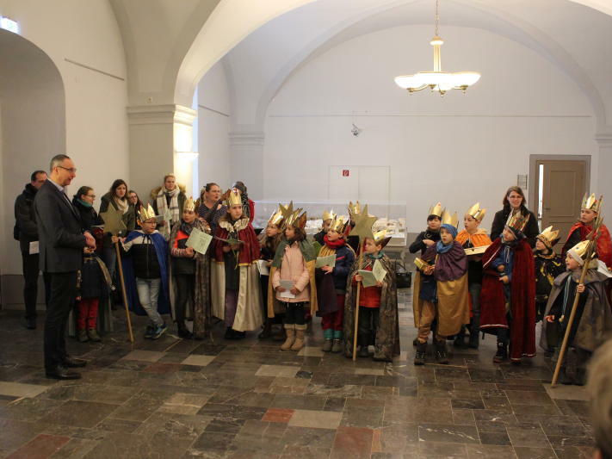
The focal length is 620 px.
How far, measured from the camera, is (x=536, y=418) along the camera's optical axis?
4.92 metres

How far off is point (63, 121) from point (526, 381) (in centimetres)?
620

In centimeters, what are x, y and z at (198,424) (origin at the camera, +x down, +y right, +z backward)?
(150, -83, -476)

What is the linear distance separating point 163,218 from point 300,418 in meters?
3.74

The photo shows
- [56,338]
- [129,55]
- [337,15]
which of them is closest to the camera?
[56,338]

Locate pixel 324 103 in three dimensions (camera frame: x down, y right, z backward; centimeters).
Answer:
(-313, 47, -1542)

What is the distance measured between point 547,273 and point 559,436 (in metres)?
2.41

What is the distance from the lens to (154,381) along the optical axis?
18.8 feet

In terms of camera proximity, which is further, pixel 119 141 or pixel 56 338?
pixel 119 141

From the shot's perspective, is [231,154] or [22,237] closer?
[22,237]

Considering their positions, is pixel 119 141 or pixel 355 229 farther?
pixel 119 141

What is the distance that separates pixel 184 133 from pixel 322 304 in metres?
4.40

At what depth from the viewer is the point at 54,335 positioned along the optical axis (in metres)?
5.63

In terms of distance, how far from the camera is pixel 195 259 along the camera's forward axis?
6.99 meters

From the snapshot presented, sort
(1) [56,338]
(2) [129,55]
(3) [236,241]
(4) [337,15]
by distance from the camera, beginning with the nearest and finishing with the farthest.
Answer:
(1) [56,338], (3) [236,241], (2) [129,55], (4) [337,15]

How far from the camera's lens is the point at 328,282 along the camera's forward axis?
6.52 meters

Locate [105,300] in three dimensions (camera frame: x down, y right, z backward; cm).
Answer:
(82, -232, -715)

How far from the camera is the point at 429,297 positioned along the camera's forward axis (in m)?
6.28

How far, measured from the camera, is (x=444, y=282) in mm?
6167

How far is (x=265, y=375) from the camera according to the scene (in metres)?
5.89

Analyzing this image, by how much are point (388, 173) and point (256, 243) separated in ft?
29.3

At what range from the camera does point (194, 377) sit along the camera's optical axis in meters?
5.82

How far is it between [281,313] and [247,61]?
848 cm
